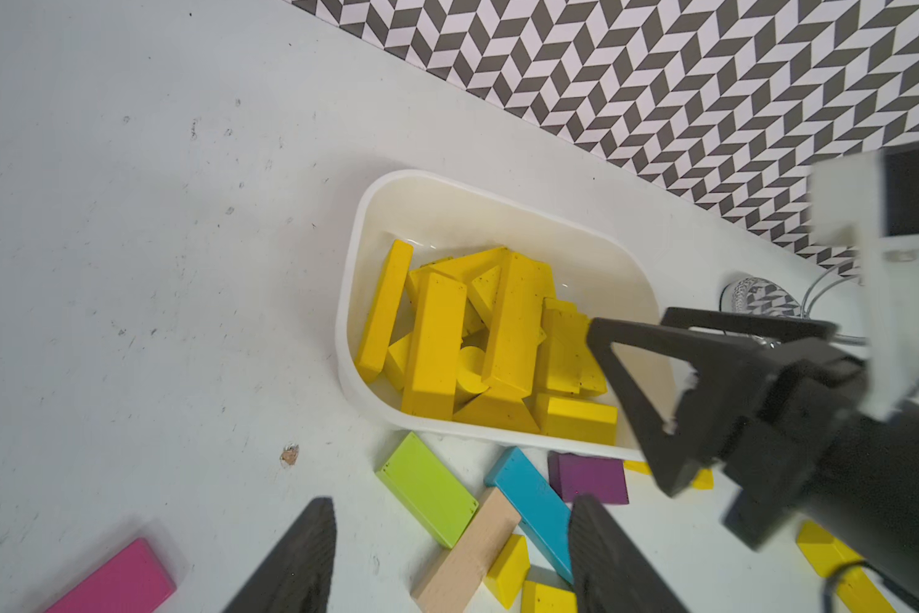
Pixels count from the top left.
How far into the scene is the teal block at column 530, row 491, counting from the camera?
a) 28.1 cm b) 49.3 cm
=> a
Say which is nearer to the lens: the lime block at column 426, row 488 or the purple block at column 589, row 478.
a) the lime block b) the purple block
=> a
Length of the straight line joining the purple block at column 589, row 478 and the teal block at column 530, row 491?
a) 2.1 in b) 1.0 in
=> a
